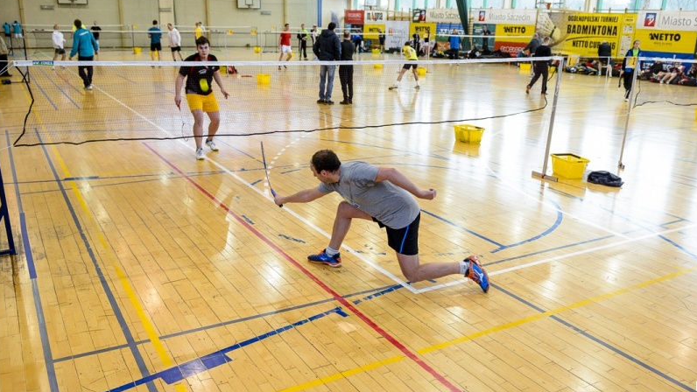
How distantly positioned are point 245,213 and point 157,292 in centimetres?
233

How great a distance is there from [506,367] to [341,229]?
2158 millimetres

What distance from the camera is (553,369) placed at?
172 inches

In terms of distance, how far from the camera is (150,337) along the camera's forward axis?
15.1 feet

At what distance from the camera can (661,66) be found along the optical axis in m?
24.2

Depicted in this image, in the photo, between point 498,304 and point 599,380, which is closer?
point 599,380

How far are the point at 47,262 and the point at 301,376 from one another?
11.2 ft

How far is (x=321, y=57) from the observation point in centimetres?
1593

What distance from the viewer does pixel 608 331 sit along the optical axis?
492 centimetres

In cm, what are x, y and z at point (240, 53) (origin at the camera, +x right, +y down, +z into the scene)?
(-699, -919, 3480)

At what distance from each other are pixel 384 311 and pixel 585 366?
1.74m

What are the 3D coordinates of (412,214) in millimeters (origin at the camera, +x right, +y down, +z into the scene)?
(604, 176, 5132)

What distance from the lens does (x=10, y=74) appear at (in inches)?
844

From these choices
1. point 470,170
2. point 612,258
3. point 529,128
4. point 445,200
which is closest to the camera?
point 612,258

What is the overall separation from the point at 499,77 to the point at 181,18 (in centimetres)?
2479

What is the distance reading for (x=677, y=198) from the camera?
8690mm

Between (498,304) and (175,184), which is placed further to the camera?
(175,184)

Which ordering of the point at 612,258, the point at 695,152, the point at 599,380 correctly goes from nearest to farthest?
the point at 599,380 < the point at 612,258 < the point at 695,152

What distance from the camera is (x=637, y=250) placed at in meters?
6.68

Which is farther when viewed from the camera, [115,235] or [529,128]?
[529,128]

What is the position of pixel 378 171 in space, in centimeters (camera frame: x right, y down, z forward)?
(27, -23, 489)

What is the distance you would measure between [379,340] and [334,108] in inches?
453

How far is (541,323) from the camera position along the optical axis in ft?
16.5
